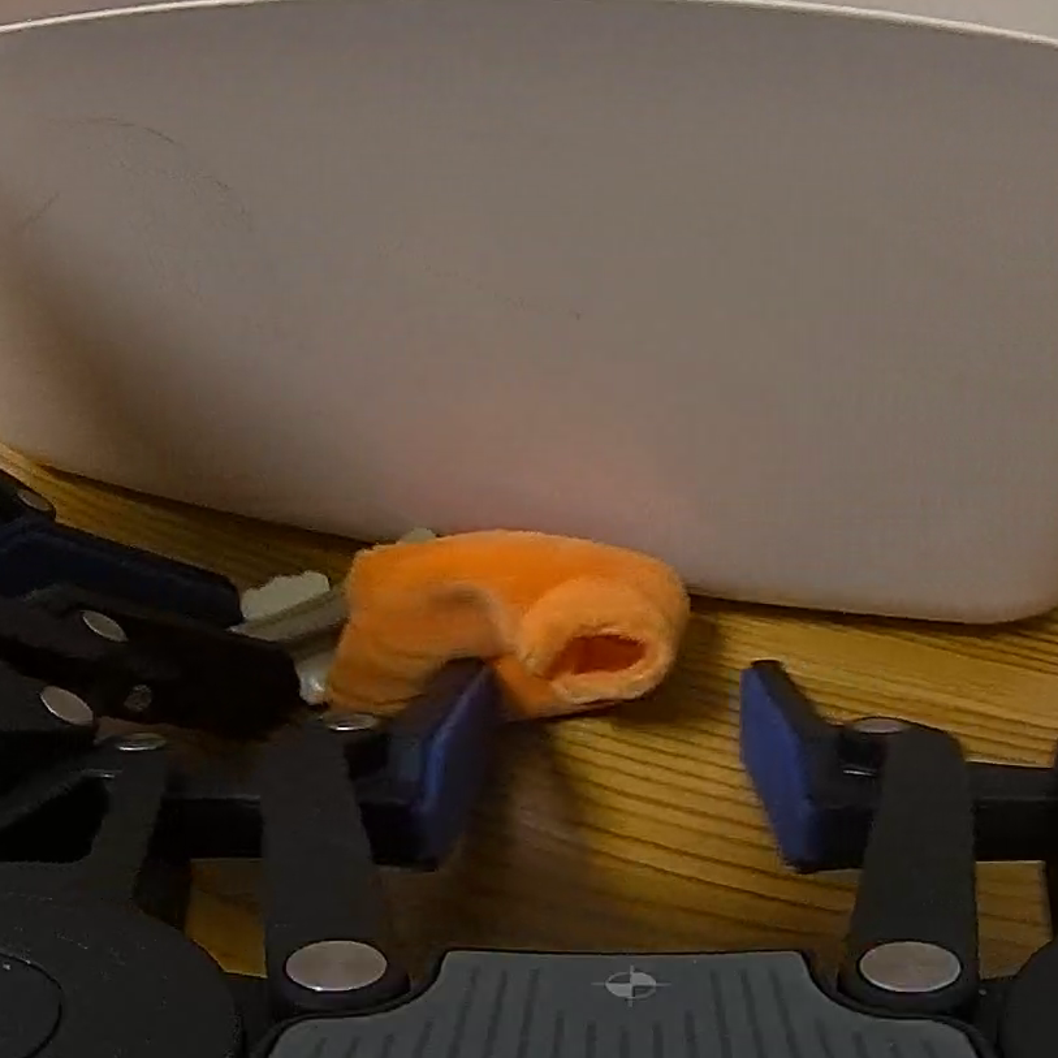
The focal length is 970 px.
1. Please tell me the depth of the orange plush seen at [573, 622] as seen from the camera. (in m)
about 0.14 meters
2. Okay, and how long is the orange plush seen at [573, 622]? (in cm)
about 5 centimeters
